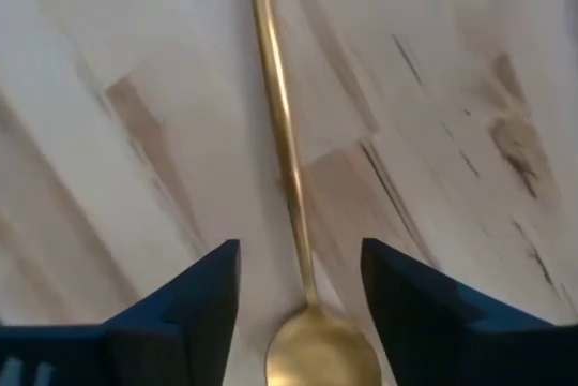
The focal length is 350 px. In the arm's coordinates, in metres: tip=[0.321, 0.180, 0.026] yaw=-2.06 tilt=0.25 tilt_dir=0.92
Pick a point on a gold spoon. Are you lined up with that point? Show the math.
Gold spoon: at (292, 182)
Going straight down, the gripper lands at: (319, 212)
Gap right in the image ≈ -0.011 m
Gap up in the image ≈ 0.012 m
Image right, in the arm's axes = (cos(yaw), sin(yaw)) = (cos(-2.06), sin(-2.06)) = (-0.470, -0.883)
Image up, in the arm's axes = (-sin(yaw), cos(yaw)) = (0.883, -0.470)
Move = gap right × image right + gap up × image up = -0.011 × (-0.470, -0.883) + 0.012 × (0.883, -0.470) = (0.016, 0.004) m
New position = tip + move = (0.321, 0.180) + (0.016, 0.004) = (0.337, 0.184) m
Length of the move = √(0.016² + 0.004²) = 0.016 m
Lined up (within 0.02 m)? 0.016 < 0.02, so yes
